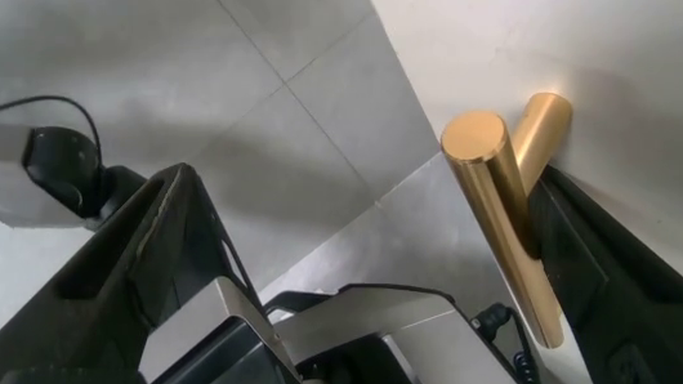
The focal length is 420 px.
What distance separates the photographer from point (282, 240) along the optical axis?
1.058 metres

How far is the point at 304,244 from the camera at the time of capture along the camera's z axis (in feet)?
3.617

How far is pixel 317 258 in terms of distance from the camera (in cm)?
121.7

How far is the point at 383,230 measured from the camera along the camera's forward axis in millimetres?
1121

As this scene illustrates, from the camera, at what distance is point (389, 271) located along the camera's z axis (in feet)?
3.509

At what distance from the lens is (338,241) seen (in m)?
1.195

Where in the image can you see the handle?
[504, 211]

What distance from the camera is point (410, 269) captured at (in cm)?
103.7
